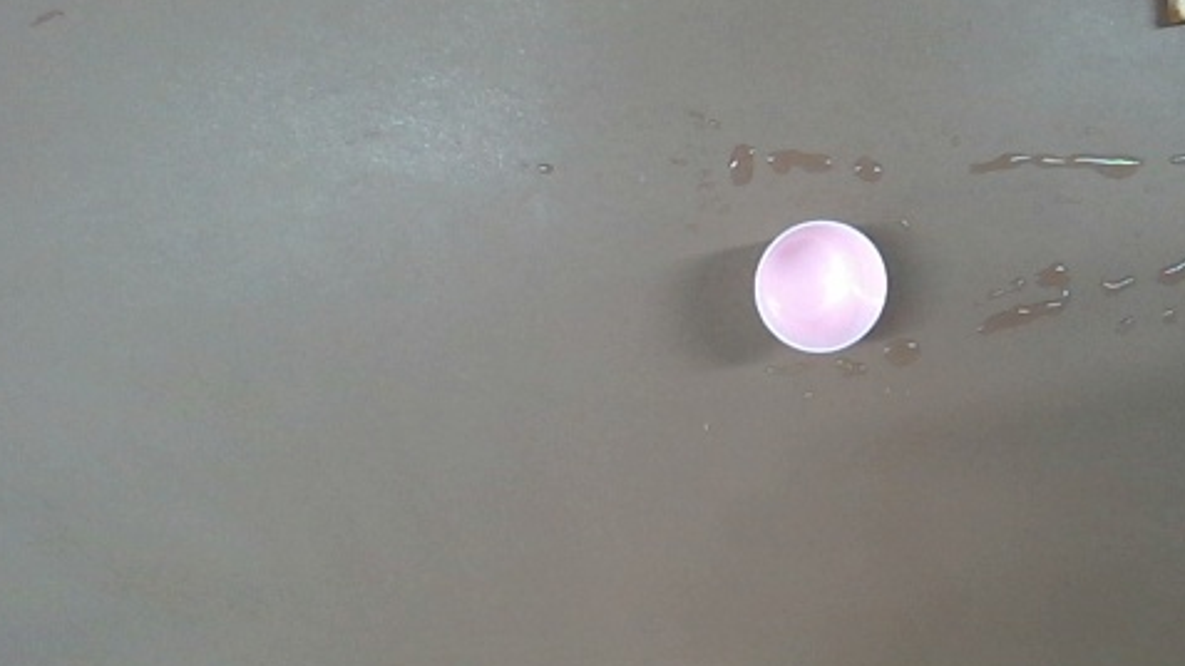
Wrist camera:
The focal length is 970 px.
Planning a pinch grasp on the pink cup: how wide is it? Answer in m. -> 0.081 m
